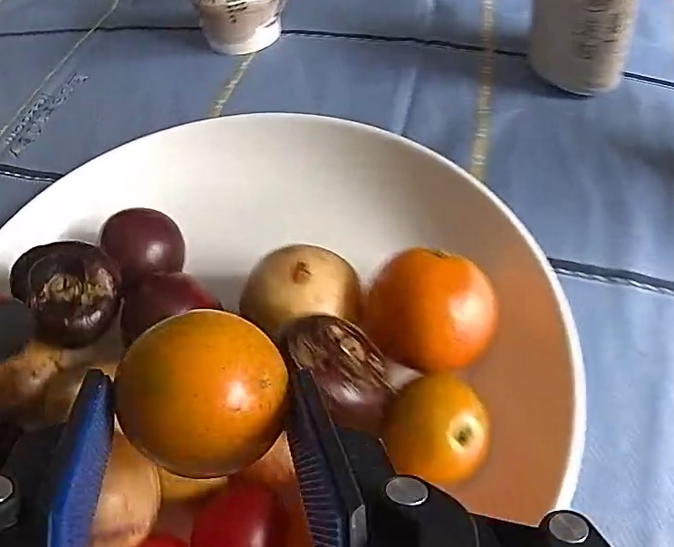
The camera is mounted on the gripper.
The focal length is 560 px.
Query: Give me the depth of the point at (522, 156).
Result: The camera is 28.4 centimetres from the point at (522, 156).
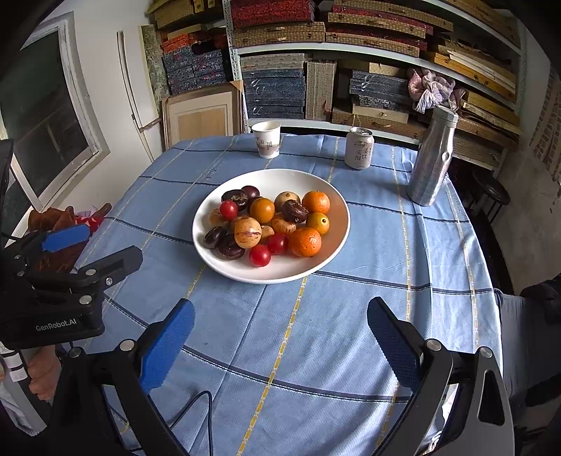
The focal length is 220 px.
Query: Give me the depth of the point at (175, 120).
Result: The camera is 124.1 centimetres from the point at (175, 120).
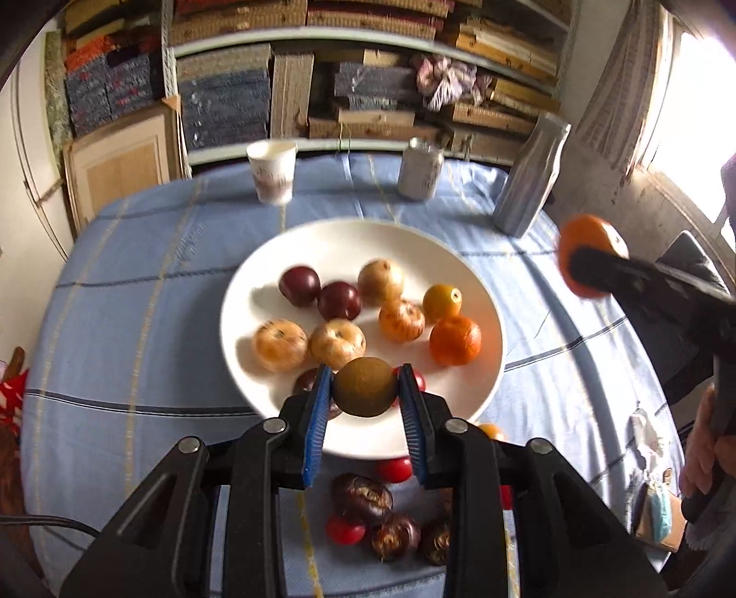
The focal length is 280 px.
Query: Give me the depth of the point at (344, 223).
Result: The camera is 31.7 centimetres from the point at (344, 223).
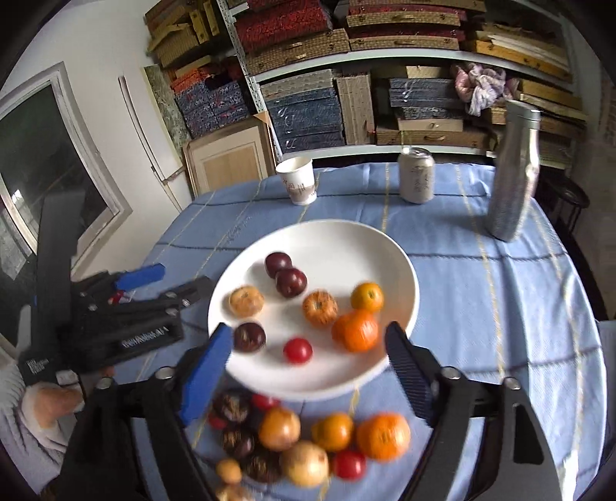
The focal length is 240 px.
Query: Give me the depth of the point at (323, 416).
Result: The camera is 20.1 centimetres from the point at (323, 416).
